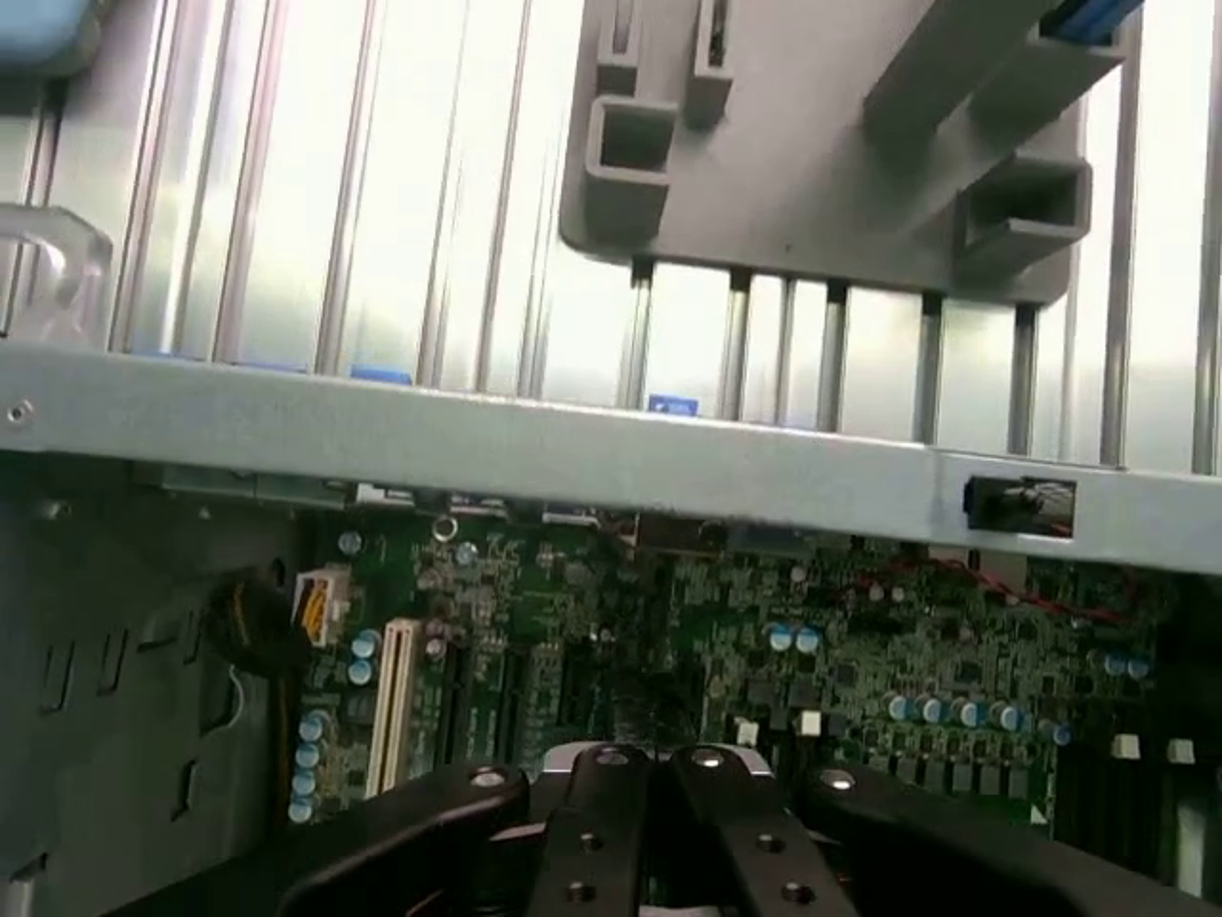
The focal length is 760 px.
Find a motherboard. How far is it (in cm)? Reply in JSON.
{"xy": [478, 639], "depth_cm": 26.6}
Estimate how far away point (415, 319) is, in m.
0.292
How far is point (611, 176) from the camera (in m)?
0.256
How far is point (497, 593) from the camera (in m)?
0.268
